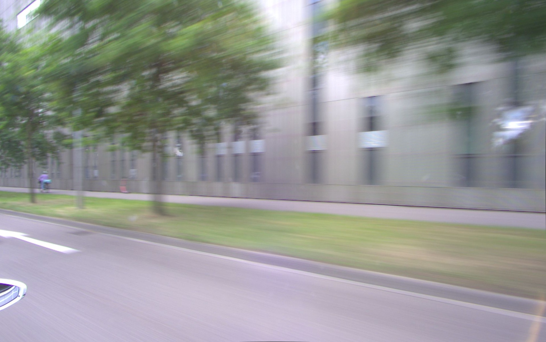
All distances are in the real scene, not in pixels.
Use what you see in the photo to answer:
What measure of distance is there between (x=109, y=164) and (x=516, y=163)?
2550cm

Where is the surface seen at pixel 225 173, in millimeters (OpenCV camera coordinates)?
(-2797, -135, 16323)

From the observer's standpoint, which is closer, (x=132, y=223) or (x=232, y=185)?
(x=132, y=223)

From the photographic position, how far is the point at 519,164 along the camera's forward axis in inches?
373

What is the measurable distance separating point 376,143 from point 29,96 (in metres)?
16.4

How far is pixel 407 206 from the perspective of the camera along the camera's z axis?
11278 millimetres

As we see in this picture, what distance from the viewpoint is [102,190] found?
23362 millimetres

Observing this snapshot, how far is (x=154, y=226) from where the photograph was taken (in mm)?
7539

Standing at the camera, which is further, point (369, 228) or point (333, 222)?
point (333, 222)

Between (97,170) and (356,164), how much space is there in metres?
21.7

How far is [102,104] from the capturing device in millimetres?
9804

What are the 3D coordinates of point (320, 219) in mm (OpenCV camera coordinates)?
(1493, 1288, 8742)

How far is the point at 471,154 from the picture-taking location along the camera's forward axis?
10.4m

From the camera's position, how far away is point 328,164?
13.0 metres

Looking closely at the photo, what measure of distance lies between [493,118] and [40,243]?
1392 cm

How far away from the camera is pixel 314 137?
44.5 feet

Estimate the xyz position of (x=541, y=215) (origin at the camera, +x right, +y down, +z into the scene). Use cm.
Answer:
(866, 120, 901)

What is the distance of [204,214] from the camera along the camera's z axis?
9.62 meters

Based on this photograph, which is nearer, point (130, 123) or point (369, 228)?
point (369, 228)

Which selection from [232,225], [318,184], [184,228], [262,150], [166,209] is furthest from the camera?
[262,150]

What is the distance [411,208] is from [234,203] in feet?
24.9

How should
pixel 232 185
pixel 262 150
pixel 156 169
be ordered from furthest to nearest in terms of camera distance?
pixel 232 185
pixel 262 150
pixel 156 169

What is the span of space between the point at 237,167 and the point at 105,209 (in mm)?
6846
